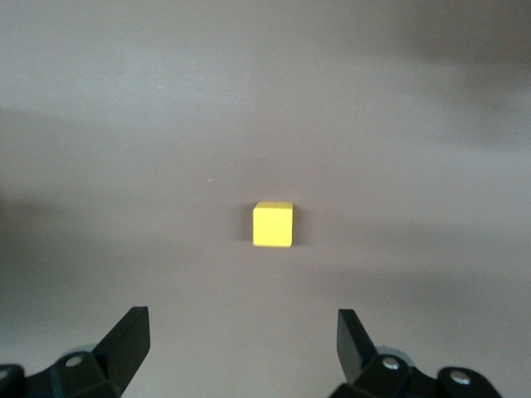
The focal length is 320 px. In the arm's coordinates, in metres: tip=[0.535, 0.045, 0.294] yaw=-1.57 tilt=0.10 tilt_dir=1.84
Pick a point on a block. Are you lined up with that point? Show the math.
Block: pixel (273, 225)
Going straight down, the gripper lands at: (276, 217)
Error right in the picture ≈ -0.005 m
Error up in the picture ≈ -0.010 m
Picture right, in the arm's axes = (cos(yaw), sin(yaw)) = (cos(-1.57), sin(-1.57)) = (0.001, -1.000)
Picture up, in the arm's axes = (-sin(yaw), cos(yaw)) = (1.000, 0.001)
Move = error right × picture right + error up × picture up = -0.005 × (0.001, -1.000) + (-0.010) × (1.000, 0.001) = (-0.010, 0.005) m
New position = tip + move = (0.535, 0.045) + (-0.010, 0.005) = (0.525, 0.050) m
Distance to move = √((-0.010)² + 0.005²) = 0.011 m
Lined up (within 0.02 m)? 0.011 < 0.02, so yes
